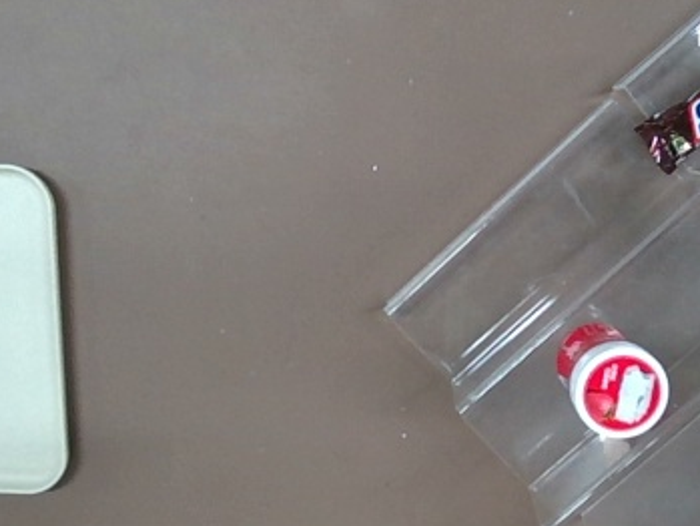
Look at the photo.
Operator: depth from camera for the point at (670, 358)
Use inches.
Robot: about 22.7 in
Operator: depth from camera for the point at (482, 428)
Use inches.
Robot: about 23.8 in
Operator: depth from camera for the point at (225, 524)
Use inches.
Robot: about 25.6 in
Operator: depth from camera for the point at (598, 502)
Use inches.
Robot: about 19.7 in
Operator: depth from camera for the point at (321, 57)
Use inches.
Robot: about 23.4 in
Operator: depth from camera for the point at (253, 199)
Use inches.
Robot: about 24.1 in
